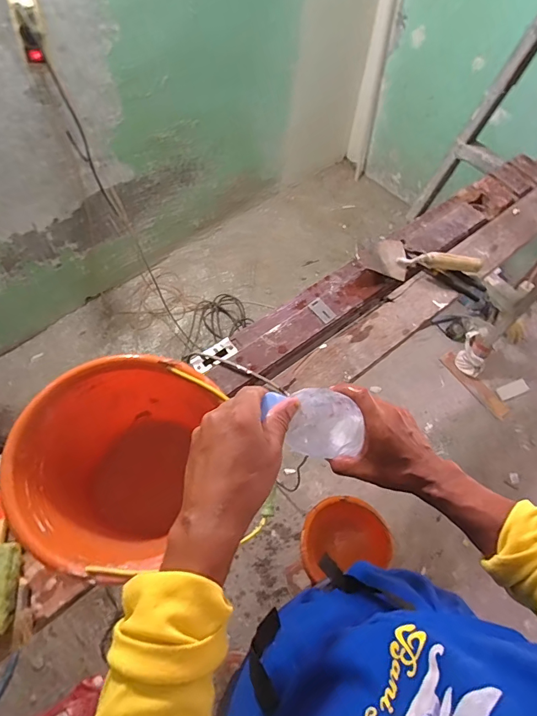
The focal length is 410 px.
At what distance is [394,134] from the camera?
5.820 feet

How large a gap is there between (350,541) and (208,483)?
1.022 metres

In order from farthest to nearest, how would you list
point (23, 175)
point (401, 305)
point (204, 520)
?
point (23, 175) > point (401, 305) > point (204, 520)

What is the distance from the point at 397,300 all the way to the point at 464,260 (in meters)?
0.172

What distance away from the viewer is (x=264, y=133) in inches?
65.27

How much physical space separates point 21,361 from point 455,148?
5.551 ft

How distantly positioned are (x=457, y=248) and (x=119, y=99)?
1017 millimetres

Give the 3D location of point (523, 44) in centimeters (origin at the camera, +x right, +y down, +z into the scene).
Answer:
(67.2, -82.5, 102.4)

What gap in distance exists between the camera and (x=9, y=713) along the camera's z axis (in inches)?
46.31

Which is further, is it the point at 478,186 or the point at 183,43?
the point at 183,43

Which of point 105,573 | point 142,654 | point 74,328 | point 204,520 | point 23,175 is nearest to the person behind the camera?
point 142,654

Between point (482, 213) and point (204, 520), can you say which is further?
point (482, 213)

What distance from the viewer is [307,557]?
1.174 metres

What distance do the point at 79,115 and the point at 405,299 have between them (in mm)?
974

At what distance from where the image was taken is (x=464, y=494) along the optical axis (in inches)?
17.76

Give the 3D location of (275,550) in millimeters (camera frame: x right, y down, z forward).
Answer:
(26, 618, 1338)

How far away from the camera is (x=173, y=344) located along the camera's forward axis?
1620 millimetres

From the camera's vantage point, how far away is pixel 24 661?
47.80 inches

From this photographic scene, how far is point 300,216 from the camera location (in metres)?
1.928

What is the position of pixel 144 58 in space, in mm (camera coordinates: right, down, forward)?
(-343, -836, 1138)

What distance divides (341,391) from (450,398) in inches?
48.62

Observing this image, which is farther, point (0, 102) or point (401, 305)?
point (0, 102)

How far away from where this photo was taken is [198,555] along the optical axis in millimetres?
308
